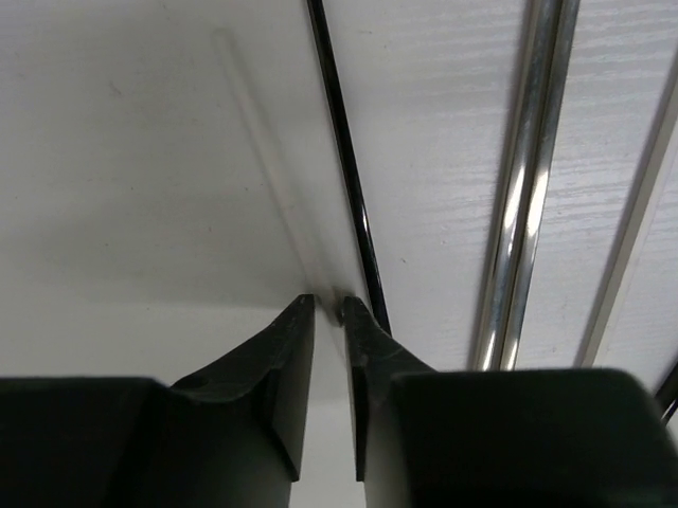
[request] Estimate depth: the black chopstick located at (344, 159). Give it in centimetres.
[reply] 12.2
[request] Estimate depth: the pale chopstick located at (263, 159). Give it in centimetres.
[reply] 12.4
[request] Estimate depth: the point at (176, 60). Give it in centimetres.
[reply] 11.0
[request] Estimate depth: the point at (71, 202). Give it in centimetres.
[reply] 13.3
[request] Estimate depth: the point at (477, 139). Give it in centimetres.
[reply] 11.9
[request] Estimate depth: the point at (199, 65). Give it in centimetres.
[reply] 11.0
